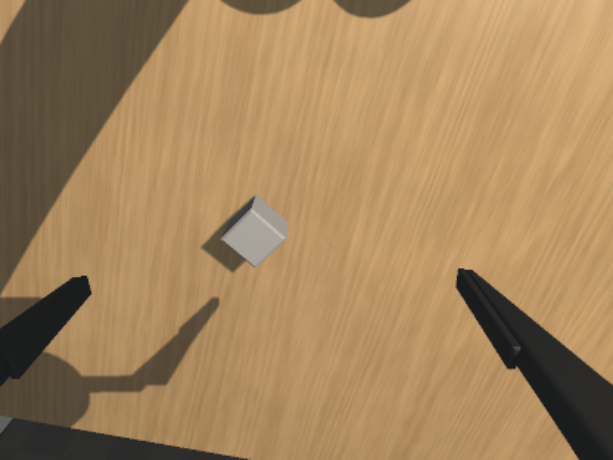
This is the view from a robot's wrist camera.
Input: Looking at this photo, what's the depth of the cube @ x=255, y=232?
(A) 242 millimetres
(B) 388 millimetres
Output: A
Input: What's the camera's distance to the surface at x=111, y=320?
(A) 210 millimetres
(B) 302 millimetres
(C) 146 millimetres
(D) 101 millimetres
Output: B
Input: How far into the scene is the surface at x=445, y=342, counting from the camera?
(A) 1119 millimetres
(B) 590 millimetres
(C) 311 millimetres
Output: C
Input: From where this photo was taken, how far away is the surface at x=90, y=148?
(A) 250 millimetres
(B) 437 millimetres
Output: A
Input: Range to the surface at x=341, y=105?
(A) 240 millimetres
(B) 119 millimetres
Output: A
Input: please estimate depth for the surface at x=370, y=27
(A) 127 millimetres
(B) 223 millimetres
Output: B
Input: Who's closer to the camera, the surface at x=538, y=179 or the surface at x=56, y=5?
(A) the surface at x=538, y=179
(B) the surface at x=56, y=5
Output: B
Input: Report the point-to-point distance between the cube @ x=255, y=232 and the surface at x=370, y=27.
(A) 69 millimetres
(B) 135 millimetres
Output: B
